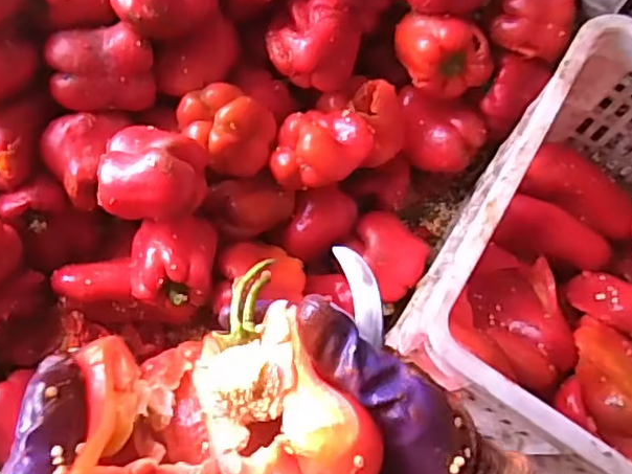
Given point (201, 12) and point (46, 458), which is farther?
point (201, 12)

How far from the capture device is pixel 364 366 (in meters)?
0.29

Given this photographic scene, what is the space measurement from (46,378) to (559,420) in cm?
34.4

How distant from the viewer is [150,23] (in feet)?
1.90

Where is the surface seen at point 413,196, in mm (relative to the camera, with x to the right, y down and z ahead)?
(120, -53, 829)

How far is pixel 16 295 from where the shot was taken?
2.052 feet

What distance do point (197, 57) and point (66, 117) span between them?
0.489ft

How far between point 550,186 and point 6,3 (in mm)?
580

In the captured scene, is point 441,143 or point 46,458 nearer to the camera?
point 46,458

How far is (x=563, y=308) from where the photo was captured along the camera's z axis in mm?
710

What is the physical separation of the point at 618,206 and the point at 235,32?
0.45 metres

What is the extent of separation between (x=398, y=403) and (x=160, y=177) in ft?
1.13

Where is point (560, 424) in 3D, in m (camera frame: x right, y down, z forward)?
(0.163, 0.127, 0.456)

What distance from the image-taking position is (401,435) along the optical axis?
0.29 meters

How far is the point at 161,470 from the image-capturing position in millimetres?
278

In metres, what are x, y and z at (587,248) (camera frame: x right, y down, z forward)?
(0.273, 0.011, 0.689)

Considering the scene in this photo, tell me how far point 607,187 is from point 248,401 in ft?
1.79

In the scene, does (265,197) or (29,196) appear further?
(265,197)

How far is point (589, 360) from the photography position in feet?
2.11

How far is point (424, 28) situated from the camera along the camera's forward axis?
705 millimetres

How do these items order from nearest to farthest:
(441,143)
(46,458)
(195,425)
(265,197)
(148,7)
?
1. (46,458)
2. (195,425)
3. (148,7)
4. (265,197)
5. (441,143)

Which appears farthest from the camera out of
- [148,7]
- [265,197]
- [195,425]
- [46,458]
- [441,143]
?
[441,143]

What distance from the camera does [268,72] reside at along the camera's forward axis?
2.328ft
